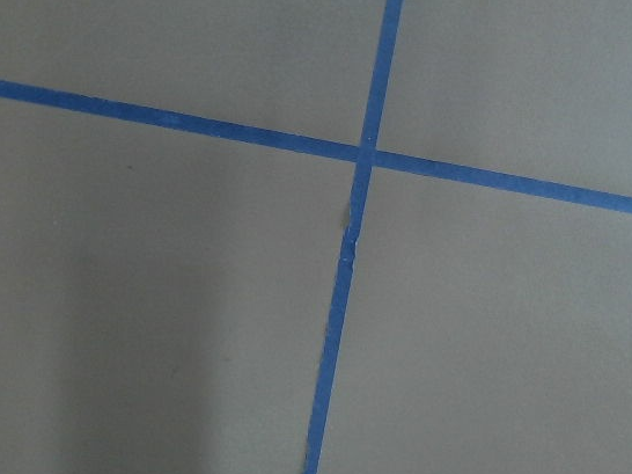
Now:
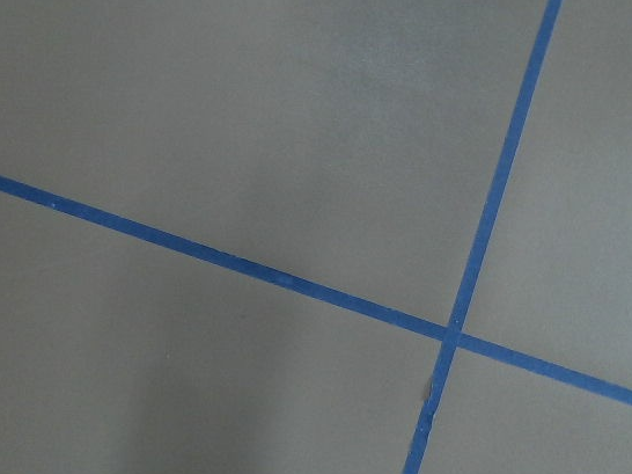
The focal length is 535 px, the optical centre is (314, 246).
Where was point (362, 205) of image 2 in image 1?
[245, 20]
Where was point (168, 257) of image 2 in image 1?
[32, 113]
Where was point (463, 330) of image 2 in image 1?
[378, 147]
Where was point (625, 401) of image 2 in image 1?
[561, 198]
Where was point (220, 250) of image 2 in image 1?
[90, 97]
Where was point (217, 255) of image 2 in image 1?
[87, 103]
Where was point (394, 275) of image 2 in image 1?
[292, 96]
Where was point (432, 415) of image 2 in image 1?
[354, 243]
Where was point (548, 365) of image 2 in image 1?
[474, 172]
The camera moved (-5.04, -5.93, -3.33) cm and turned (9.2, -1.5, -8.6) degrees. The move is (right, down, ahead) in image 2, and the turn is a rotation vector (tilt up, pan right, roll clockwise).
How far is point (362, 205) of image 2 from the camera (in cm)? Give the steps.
Same point in image 1: (245, 20)
Lens distortion: small
With the camera's turn undone = (245, 20) rotated by (-9.2, 1.5, 8.6) degrees = (289, 110)
Disparity in y = 110 − 205 = -95 px
Pixels from centre = 110 − 246 = -136 px
Depth = (focal length × move down − pixels from centre × move ahead) / disparity = (535 × (-5.93) − (-136) × (-3.33)) / (-95) = (-3172.55 − 452.88) / (-95) = -3625.43 / (-95) = 38.2 cm
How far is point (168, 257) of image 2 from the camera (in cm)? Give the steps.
Same point in image 1: (32, 113)
Lens distortion: small
With the camera's turn undone = (32, 113) rotated by (-9.2, 1.5, 8.6) degrees = (74, 165)
Disparity in x = 74 − 168 = -94 px
Pixels from centre = 74 − 314 = -240 px
Depth = (focal length × move right − pixels from centre × move ahead) / disparity = (535 × (-5.04) − (-240) × (-3.33)) / (-94) = (-2696.4 − 799.2) / (-94) = -3495.6 / (-94) = 37.2 cm
